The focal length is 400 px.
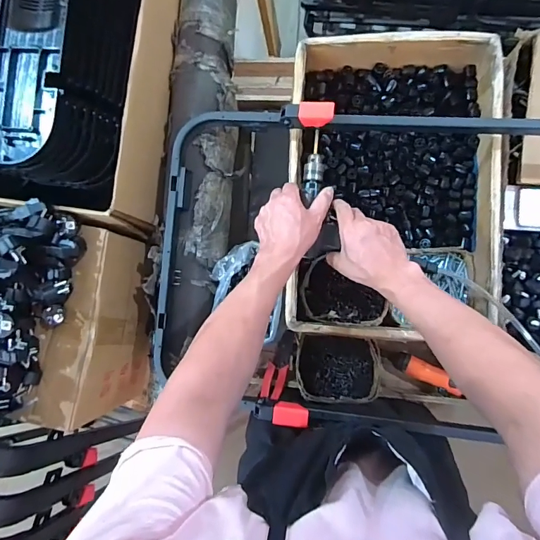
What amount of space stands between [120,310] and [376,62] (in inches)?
26.44

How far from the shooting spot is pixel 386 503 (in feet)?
1.206

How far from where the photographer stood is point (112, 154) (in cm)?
67.4

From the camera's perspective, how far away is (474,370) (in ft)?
1.488

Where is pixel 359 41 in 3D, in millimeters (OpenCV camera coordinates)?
(159, -404, 701)

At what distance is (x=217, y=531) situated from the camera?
30.8cm

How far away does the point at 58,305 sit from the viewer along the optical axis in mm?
656

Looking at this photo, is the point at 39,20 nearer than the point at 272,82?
Yes

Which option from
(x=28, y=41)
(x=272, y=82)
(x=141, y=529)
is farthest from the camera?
(x=272, y=82)

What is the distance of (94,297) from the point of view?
0.658 meters

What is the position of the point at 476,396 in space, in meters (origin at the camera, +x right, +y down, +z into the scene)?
(0.234, 0.144, 0.451)

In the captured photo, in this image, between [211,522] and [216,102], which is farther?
[216,102]

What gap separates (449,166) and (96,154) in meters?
0.629

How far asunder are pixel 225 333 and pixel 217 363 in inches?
1.63

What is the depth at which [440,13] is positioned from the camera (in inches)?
50.87

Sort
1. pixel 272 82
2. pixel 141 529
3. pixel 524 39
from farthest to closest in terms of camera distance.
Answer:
1. pixel 272 82
2. pixel 524 39
3. pixel 141 529

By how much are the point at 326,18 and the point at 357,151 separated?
0.966 meters

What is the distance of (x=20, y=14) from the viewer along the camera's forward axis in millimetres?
595

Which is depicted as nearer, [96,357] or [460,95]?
[96,357]

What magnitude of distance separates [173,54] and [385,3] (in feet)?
3.141

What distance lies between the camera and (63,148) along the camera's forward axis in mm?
617

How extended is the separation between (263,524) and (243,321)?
0.801 feet

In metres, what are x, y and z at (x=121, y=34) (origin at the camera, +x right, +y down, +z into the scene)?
(-0.257, -0.408, 0.689)
